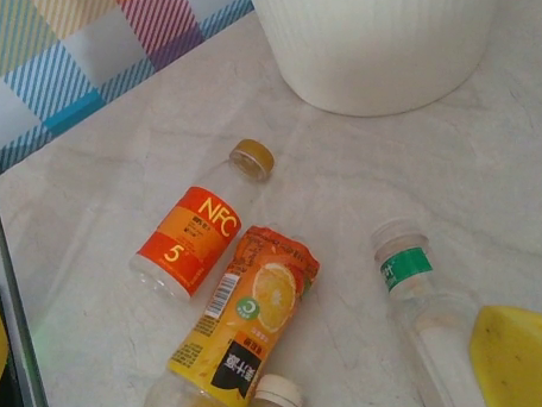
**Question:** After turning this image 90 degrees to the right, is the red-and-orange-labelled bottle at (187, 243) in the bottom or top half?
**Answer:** top

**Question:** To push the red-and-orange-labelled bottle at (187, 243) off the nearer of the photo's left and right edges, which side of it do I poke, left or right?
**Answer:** right

